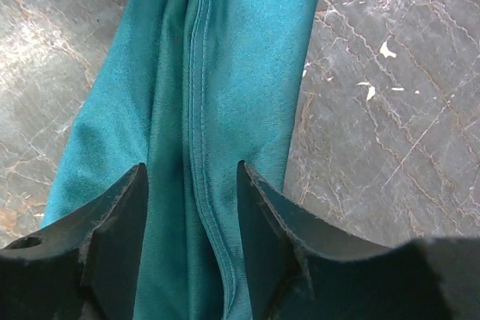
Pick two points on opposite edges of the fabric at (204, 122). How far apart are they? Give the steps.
Real span ≈ 10.0 cm
Edge pixels: (87, 99), (289, 139)
Apparent span = √((289 - 87)² + (139 - 99)²) = 206 px
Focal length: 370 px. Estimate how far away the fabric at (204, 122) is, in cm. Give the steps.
Depth = focal length × real span / apparent span = 370 × 10.0 / 206 = 18.0 cm
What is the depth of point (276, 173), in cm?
18.7
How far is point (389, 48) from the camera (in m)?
0.21
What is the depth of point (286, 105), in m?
0.18
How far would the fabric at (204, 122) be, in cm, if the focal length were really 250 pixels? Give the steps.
Depth = focal length × real span / apparent span = 250 × 10.0 / 206 = 12.1 cm
